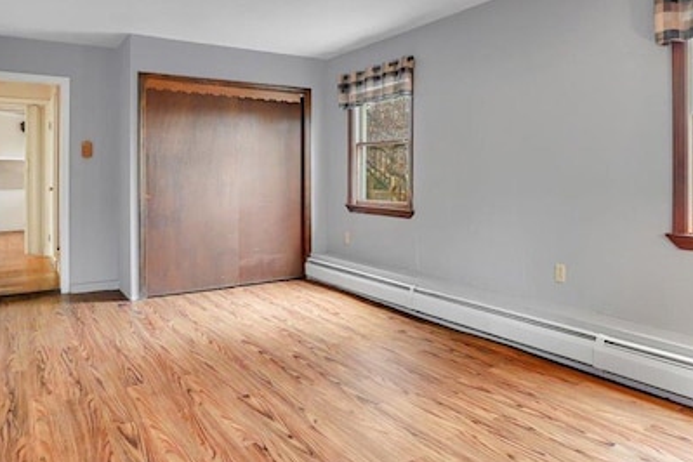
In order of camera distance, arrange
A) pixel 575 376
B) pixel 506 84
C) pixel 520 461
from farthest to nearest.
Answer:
pixel 506 84 → pixel 575 376 → pixel 520 461

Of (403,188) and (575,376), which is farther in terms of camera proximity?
(403,188)

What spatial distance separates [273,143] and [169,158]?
110 centimetres

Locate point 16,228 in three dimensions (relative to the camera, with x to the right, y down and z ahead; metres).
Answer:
(-6.22, -0.07, 10.28)

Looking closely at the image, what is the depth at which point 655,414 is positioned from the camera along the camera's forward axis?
2619 mm

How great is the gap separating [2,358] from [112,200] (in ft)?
7.43

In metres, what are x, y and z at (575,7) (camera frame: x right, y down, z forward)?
(1.42, -1.38, 3.23)

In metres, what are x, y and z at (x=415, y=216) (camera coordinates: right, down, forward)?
(0.61, -0.14, 4.68)

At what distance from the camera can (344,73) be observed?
5.52 m

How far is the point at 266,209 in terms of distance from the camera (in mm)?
5727

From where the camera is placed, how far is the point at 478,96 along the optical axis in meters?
3.97

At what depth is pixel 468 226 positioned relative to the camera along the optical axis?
4120 mm

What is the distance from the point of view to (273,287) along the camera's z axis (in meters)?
5.56

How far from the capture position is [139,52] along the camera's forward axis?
4833 mm

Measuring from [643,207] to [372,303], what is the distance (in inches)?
97.7

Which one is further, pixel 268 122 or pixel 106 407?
pixel 268 122

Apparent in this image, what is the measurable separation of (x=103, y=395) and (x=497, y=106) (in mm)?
3085

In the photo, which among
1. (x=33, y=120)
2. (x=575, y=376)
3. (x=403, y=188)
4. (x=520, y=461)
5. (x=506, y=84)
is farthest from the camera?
(x=33, y=120)

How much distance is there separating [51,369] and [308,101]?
3.63 m

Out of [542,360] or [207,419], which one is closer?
[207,419]

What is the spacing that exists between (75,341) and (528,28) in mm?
3788

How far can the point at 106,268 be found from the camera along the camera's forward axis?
215 inches

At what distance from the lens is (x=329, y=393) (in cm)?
290
